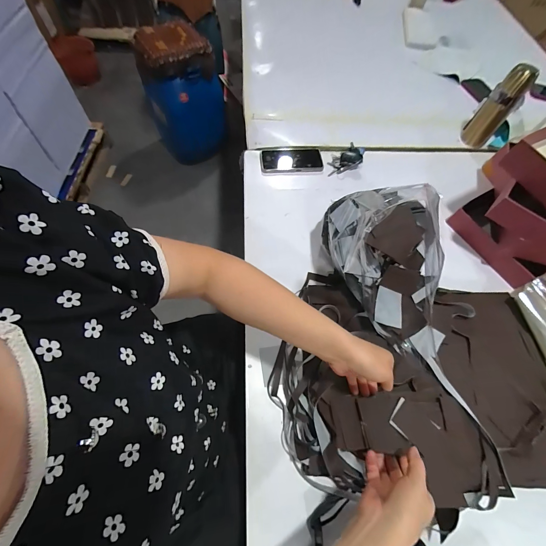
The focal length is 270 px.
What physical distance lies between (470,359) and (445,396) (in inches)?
3.85

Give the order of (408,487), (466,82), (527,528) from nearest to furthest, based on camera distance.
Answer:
(408,487) → (527,528) → (466,82)

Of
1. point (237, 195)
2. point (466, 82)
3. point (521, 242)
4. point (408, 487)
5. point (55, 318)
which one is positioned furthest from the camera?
point (237, 195)

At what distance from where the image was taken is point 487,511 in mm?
421

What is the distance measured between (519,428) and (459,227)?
0.429m

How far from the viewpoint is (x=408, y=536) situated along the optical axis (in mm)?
286

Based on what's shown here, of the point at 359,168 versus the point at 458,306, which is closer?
the point at 458,306

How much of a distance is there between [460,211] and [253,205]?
1.636 feet

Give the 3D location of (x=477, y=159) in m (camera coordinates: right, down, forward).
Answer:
(0.615, -0.342, 0.823)

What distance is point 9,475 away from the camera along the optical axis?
162 mm

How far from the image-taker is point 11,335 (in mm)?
176

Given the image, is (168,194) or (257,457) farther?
(168,194)

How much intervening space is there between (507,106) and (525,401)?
75.0 centimetres

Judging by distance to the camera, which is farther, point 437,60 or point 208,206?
point 208,206

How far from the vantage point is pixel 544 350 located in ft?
1.709

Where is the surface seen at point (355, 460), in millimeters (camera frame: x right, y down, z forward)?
(126, 287, 417)

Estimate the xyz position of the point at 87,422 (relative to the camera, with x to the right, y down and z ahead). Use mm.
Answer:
(-139, 112, 205)

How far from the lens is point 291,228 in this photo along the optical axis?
65.8cm

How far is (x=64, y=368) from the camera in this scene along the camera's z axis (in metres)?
0.200

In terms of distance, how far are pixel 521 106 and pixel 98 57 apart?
8.427 feet

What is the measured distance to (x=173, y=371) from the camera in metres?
0.286

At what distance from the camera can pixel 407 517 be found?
0.296m

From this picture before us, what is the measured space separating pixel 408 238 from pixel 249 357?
353 mm
